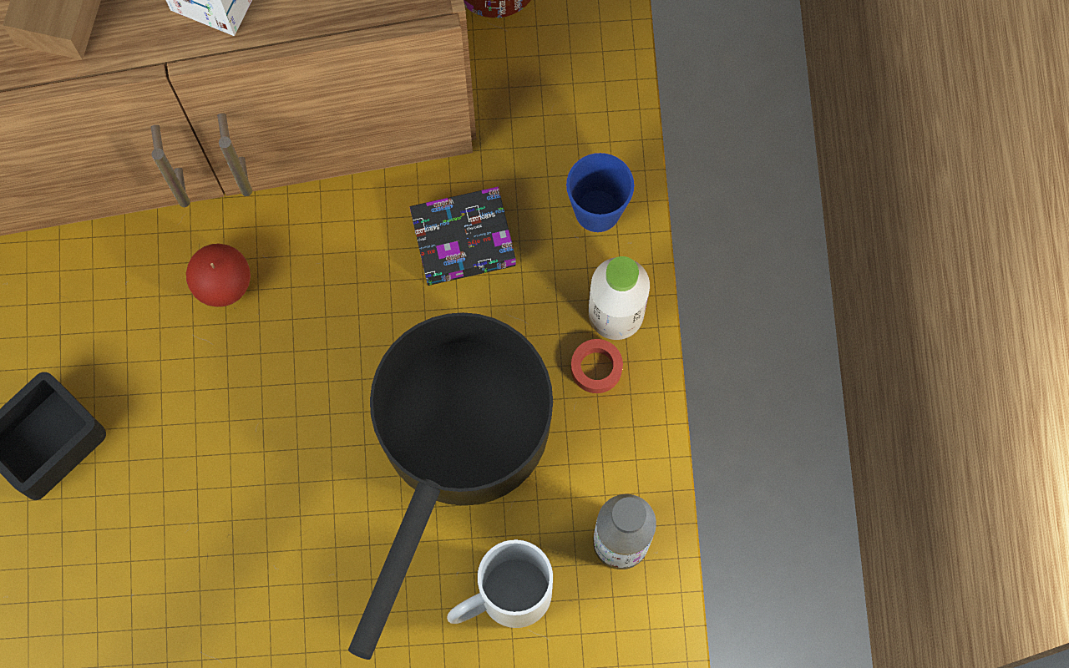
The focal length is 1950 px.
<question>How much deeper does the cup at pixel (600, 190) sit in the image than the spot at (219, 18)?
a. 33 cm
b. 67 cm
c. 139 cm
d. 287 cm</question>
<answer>a</answer>
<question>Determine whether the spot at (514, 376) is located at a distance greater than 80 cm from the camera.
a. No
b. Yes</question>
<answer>b</answer>
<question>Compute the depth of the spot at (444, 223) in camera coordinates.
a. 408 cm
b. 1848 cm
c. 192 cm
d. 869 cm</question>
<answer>c</answer>
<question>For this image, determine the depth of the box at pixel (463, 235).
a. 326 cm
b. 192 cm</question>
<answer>b</answer>
